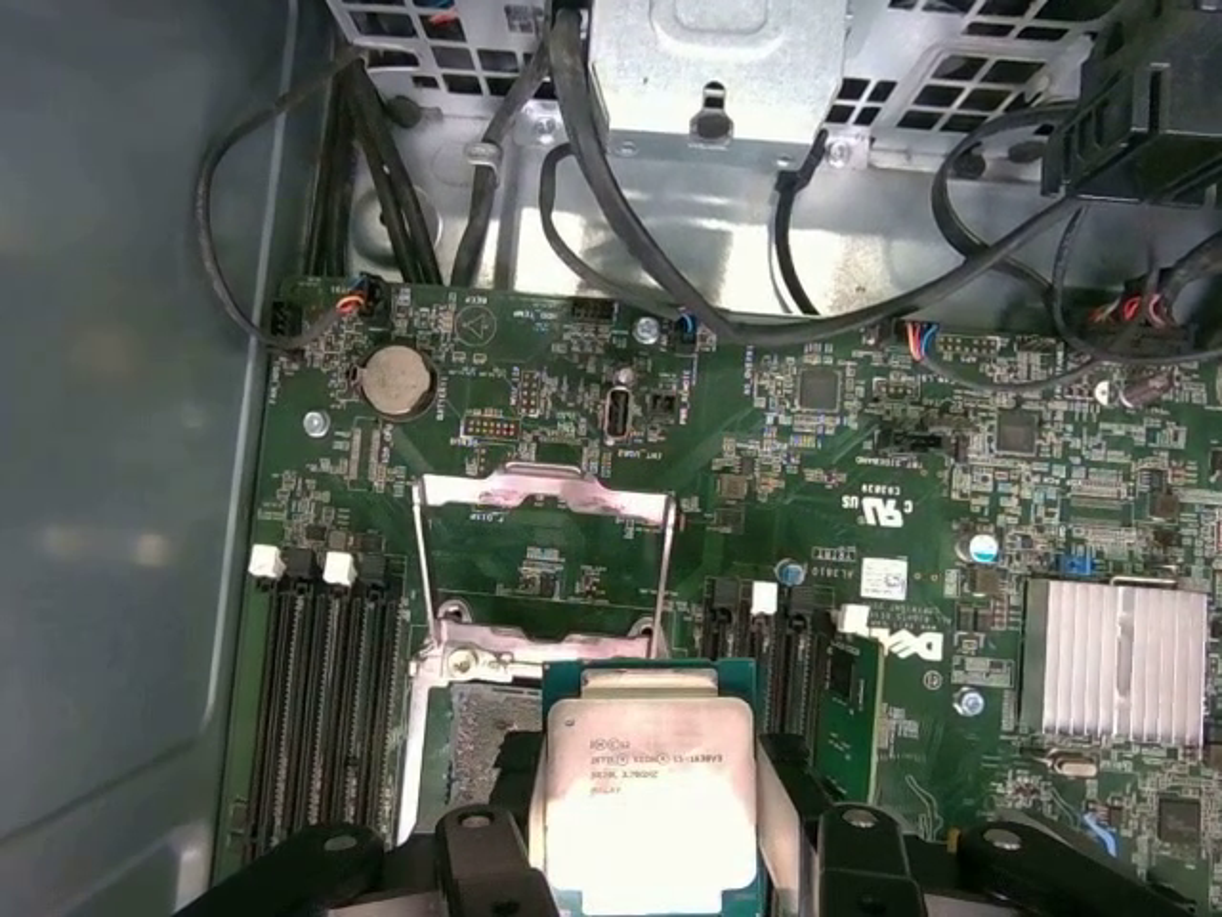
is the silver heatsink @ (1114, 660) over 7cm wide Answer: No
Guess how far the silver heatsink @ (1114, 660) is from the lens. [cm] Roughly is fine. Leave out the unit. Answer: 20
